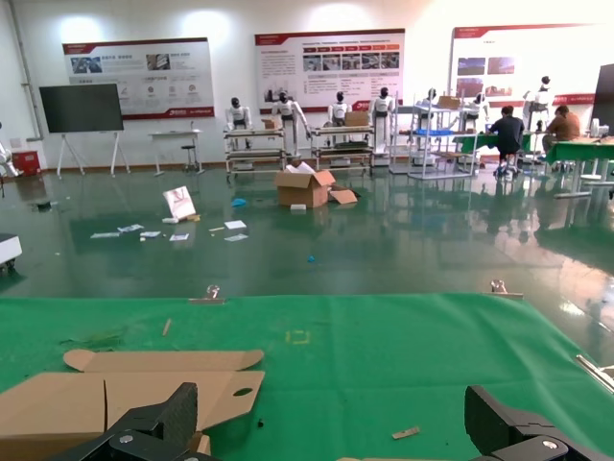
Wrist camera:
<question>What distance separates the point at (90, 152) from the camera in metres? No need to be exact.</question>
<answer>7.1</answer>
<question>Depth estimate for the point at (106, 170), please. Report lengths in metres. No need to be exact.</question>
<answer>7.3</answer>
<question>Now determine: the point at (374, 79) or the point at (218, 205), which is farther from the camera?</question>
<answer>point at (374, 79)</answer>
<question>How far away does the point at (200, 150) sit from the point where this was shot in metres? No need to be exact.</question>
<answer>7.3</answer>
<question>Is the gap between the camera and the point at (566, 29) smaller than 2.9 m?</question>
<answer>No</answer>
